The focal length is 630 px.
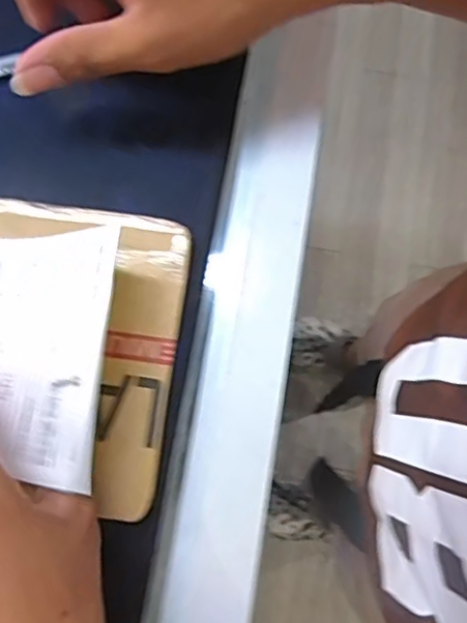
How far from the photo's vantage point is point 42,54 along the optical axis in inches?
10.26

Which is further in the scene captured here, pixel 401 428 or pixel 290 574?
pixel 290 574

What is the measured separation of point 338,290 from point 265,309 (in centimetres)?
110.1

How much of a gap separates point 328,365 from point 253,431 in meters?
1.049

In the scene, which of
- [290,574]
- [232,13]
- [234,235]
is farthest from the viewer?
[290,574]

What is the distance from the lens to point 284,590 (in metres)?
1.295

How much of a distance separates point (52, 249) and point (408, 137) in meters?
1.373

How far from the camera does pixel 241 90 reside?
12.49 inches

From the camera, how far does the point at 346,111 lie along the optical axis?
146.9 cm

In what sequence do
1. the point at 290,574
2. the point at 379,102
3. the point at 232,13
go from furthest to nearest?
the point at 379,102, the point at 290,574, the point at 232,13

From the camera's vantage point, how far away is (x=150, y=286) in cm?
30.0

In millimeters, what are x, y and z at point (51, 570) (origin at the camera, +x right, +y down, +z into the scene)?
(-61, 87, 215)

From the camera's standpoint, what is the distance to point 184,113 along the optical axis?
1.042ft

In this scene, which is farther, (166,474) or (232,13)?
(166,474)

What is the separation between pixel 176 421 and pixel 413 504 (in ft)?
0.461

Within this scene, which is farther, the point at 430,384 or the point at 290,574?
the point at 290,574

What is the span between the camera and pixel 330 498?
1283 mm

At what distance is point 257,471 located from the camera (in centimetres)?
30.0

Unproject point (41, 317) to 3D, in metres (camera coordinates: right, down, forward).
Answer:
(-0.084, 0.002, 0.274)

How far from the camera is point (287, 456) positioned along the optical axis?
130.7cm

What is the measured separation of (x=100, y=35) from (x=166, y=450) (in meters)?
0.185

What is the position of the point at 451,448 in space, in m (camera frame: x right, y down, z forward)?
(0.103, 0.065, 0.314)

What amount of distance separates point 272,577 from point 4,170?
116.8cm
